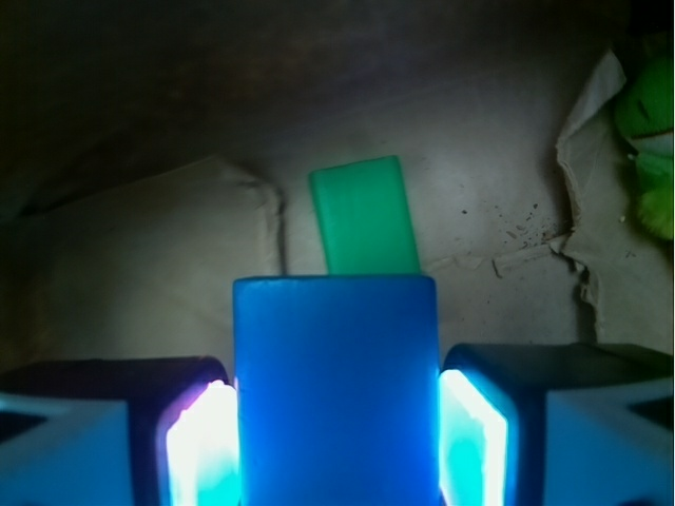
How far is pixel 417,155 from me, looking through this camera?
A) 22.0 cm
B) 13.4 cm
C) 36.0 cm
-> B
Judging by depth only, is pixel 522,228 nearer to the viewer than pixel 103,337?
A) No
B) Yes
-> B
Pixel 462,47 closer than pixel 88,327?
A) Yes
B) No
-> A
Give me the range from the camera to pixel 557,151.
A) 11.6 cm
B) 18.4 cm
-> A
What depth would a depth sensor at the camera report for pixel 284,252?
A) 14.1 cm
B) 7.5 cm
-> A
